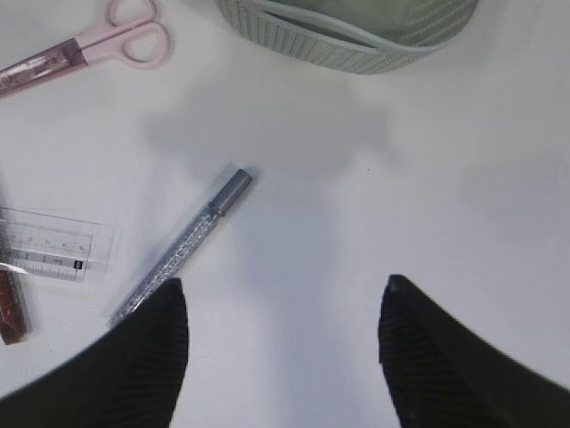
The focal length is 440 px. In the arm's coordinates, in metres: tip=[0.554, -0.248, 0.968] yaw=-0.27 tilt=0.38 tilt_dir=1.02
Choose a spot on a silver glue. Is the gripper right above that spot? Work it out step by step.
Silver glue: at (187, 245)
Going straight down, the gripper lands at: (248, 219)
Gap right in the image ≈ -0.039 m
Gap up in the image ≈ -0.015 m
Image right, in the arm's axes = (cos(yaw), sin(yaw)) = (cos(-0.27), sin(-0.27)) = (0.964, -0.267)
Image up, in the arm's axes = (-sin(yaw), cos(yaw)) = (0.267, 0.964)
Move = gap right × image right + gap up × image up = -0.039 × (0.964, -0.267) + (-0.015) × (0.267, 0.964) = (-0.042, -0.004) m
New position = tip + move = (0.554, -0.248) + (-0.042, -0.004) = (0.512, -0.252) m
Length of the move = √((-0.042)² + (-0.004)²) = 0.042 m
Lined up (within 0.02 m)? 0.042 ≥ 0.02, so no
